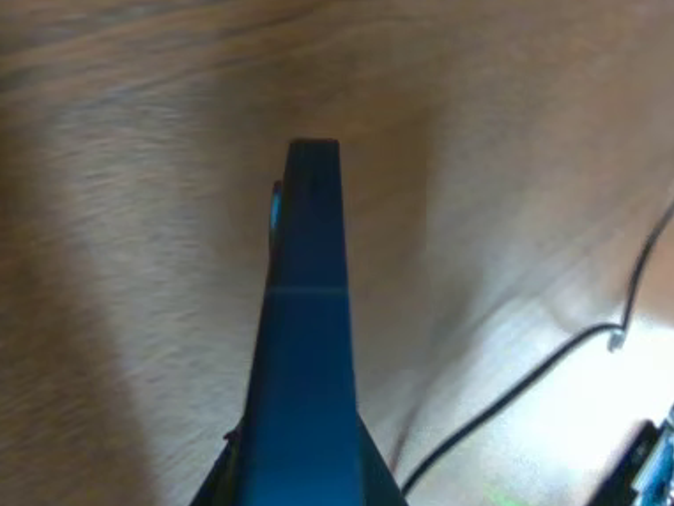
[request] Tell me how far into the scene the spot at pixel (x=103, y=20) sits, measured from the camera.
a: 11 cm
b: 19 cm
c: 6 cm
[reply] a
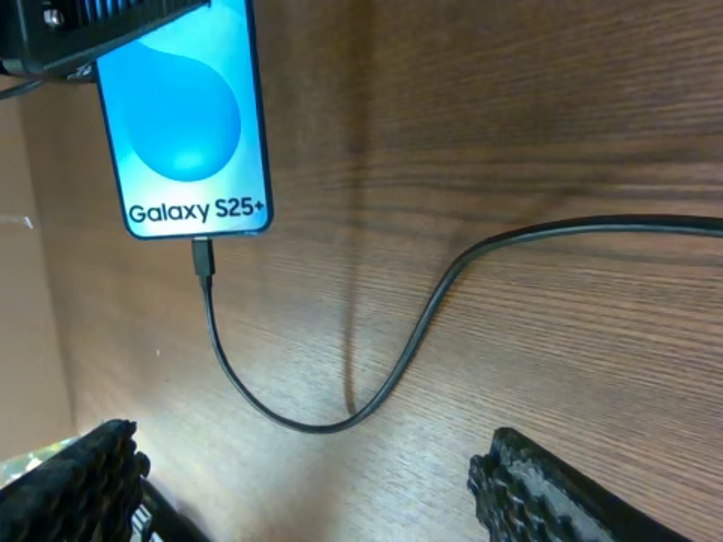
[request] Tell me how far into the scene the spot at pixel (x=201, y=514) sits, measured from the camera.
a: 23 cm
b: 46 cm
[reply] b
